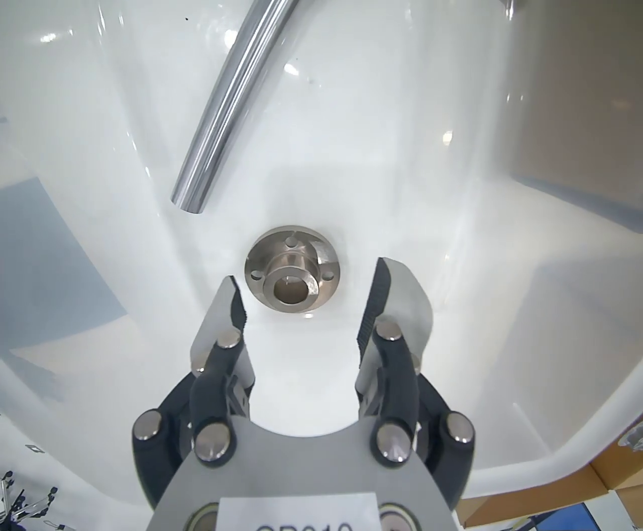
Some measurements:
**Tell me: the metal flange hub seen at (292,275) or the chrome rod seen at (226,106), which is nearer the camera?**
chrome rod

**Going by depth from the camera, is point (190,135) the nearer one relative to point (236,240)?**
Yes

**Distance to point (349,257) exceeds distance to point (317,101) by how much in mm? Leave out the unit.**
47

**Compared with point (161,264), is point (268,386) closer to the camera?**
No

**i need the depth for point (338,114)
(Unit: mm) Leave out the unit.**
119

